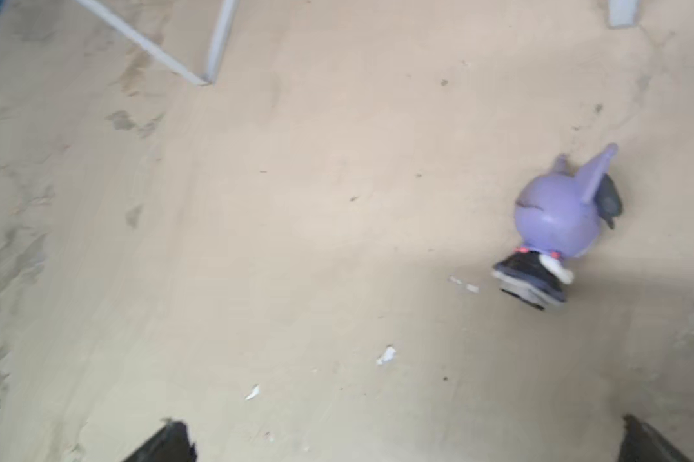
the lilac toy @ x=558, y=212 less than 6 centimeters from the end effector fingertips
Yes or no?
no
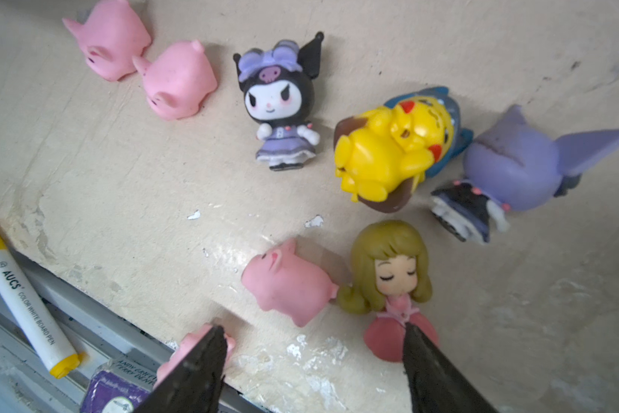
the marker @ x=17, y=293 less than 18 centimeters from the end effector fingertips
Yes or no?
no
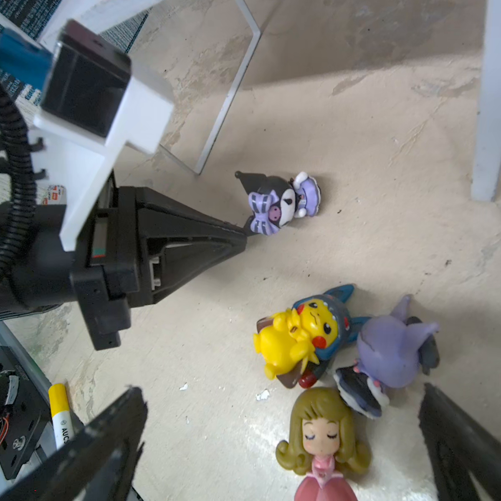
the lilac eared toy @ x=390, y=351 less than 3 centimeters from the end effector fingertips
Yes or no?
no
